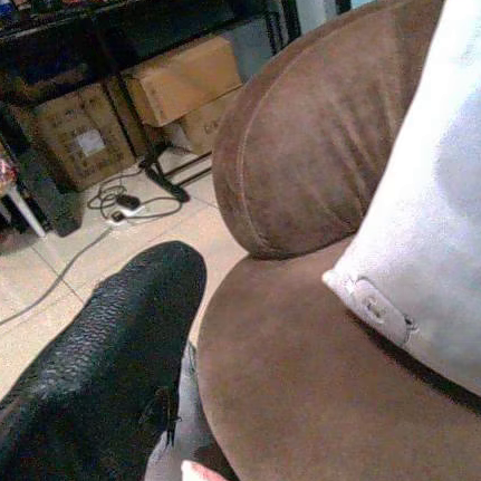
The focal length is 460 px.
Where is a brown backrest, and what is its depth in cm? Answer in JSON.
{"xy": [309, 131], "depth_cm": 69.6}
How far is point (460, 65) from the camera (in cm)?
32.6
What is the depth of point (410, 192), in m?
0.379
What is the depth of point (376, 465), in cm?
44.4
